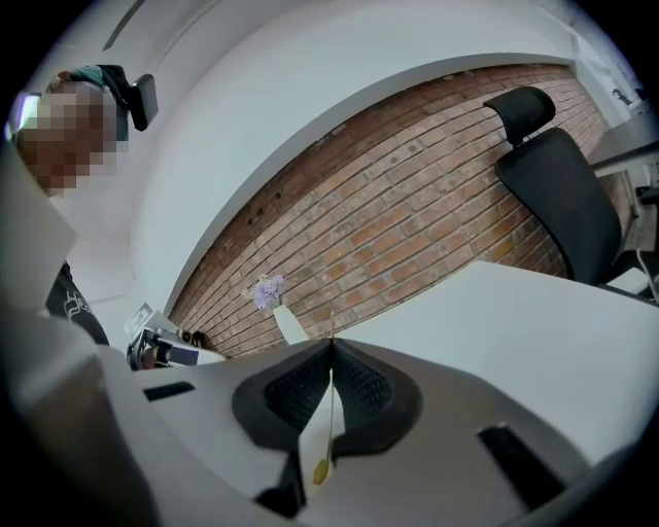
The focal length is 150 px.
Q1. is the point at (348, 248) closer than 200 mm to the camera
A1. No.

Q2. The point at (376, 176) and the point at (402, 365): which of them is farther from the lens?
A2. The point at (376, 176).

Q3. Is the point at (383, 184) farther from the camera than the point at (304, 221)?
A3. No.

